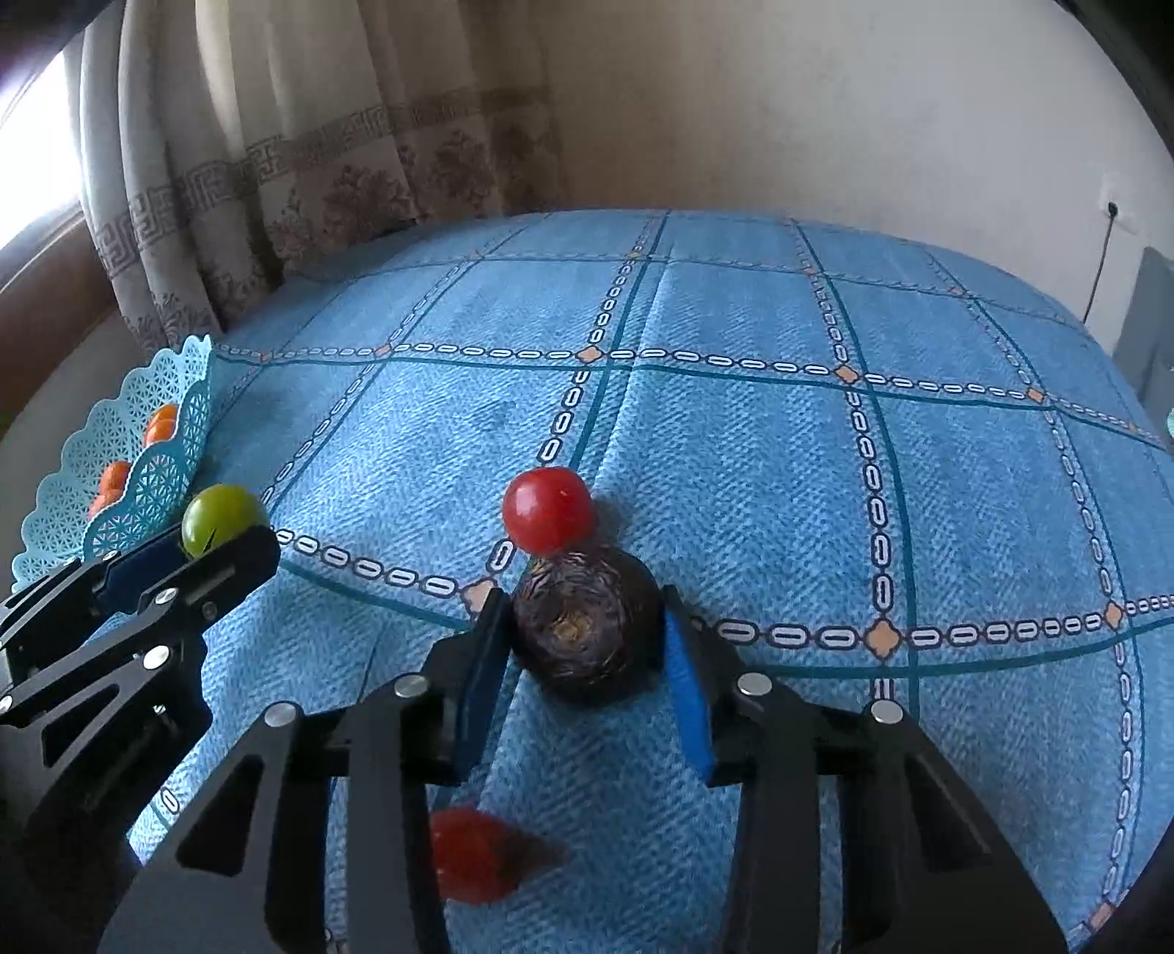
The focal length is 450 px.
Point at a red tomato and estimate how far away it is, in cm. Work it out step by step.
Pixel: (548, 510)
Endpoints: (504, 526), (590, 494)
Size in the image = √((590 - 504)² + (526 - 494)²) = 92 px
Real size ≈ 2.9 cm
Distance = focal length · real size / size in the image = 450 · 2.9 / 92 = 14.2 cm
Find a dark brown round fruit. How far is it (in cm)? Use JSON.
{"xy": [587, 631], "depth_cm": 10.5}
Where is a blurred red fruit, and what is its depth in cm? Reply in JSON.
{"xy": [469, 855], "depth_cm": 7.3}
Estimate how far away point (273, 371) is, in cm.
25.8
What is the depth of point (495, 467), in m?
0.176
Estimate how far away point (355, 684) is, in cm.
12.2
